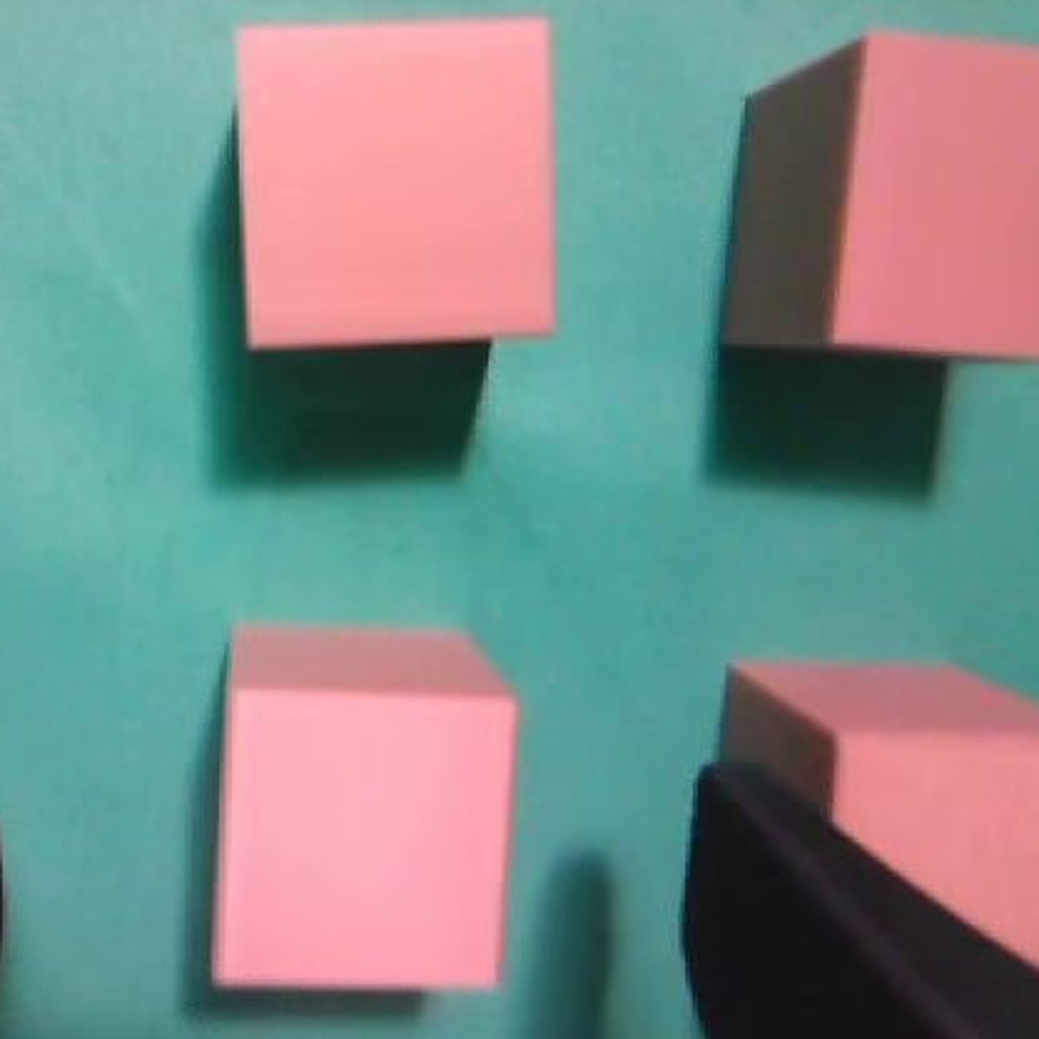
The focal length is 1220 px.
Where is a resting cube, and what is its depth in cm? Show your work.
Pixel: (367, 796)
Endpoints: (357, 987), (376, 631)
Size in pixels = √((376 − 357)² + (987 − 631)²) = 357 px
Actual size ≈ 4.1 cm
Depth = focal length × actual size / size in pixels = 1220 × 4.1 / 357 = 14.0 cm
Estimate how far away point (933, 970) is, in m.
0.081
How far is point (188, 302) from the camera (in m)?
0.148
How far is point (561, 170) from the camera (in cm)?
14.9
